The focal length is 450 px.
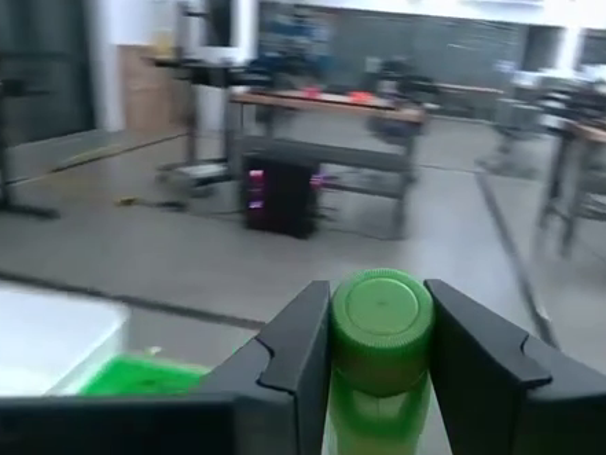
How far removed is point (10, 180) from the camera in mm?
3082

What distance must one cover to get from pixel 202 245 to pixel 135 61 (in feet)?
12.540

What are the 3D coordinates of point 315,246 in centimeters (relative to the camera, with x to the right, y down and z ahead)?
(8.4, 12.1, 284.2)

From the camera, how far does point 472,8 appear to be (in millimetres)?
3953

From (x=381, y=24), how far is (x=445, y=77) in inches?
32.91

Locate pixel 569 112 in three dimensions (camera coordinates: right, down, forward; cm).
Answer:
(201.6, -87.4, 318.7)

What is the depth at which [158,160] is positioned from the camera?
4.483 meters

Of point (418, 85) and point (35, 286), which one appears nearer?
point (35, 286)

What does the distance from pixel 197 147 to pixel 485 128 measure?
305.9cm

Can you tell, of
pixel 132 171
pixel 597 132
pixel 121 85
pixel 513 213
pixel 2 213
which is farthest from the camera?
pixel 121 85

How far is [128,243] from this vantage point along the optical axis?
2.699m

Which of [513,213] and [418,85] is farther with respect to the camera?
[513,213]

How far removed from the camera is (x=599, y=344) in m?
2.027

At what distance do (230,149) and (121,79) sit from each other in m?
2.614

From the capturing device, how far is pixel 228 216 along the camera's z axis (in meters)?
3.225

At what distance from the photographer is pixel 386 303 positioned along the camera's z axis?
90mm

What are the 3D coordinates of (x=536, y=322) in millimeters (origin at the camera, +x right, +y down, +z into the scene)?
(1188, 483, 2176)

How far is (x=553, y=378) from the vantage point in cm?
5.8

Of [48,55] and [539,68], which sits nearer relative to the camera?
[539,68]

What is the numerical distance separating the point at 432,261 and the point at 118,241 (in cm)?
189.7

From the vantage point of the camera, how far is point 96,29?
486.7cm

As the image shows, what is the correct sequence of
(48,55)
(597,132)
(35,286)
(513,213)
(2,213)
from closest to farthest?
(35,286) < (597,132) < (2,213) < (513,213) < (48,55)

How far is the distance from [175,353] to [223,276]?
0.656 m
